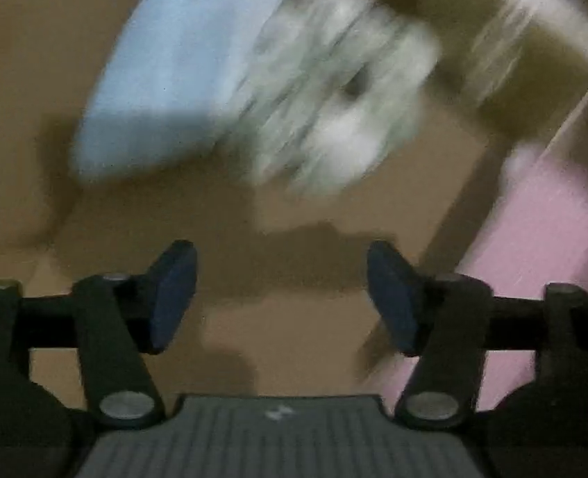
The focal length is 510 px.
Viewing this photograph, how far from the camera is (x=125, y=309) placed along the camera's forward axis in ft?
0.307

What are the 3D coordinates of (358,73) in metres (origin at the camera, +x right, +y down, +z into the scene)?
(0.030, -0.074, 0.224)

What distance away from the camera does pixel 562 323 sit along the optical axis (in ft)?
0.254

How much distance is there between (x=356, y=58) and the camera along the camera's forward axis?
8.76 inches

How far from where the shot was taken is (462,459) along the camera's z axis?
53 millimetres

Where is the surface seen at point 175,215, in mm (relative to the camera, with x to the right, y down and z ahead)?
(-58, -11, 253)

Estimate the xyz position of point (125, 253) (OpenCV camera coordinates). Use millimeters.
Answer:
(-85, 10, 256)

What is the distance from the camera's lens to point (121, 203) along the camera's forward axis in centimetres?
25.8

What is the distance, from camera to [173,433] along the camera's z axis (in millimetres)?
58

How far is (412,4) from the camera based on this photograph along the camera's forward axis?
22.4 centimetres

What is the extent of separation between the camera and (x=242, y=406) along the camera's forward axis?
63 millimetres

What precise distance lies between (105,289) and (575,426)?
80 mm

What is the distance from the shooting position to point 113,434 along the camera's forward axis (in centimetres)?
5.6

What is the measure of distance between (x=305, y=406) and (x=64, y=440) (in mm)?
29

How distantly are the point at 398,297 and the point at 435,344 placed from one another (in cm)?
2.5
